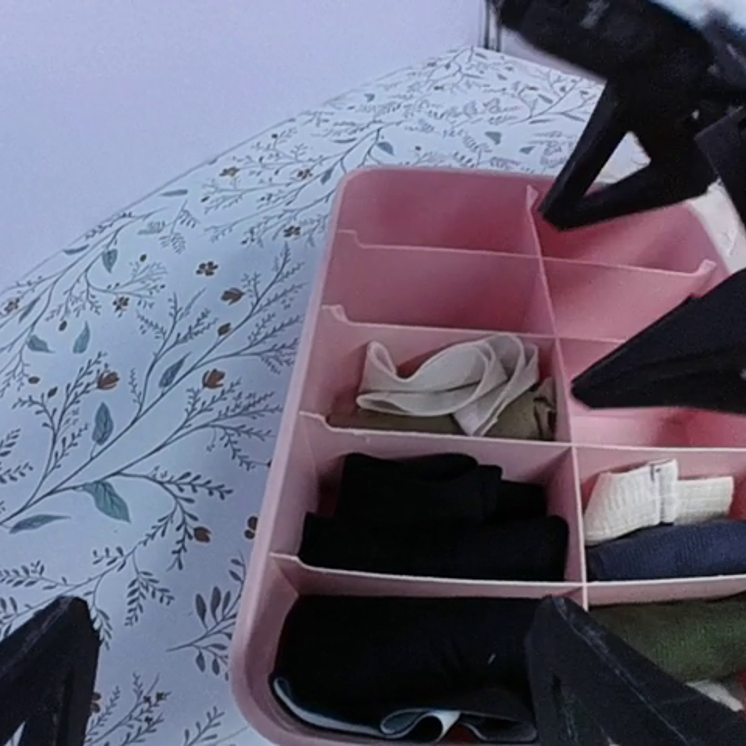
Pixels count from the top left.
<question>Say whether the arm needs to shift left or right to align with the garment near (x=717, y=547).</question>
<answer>Right.</answer>
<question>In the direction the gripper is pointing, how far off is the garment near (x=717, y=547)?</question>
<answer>60 mm.</answer>
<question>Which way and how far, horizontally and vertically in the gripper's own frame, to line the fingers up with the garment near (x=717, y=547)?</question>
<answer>Right 173 mm / down 57 mm.</answer>
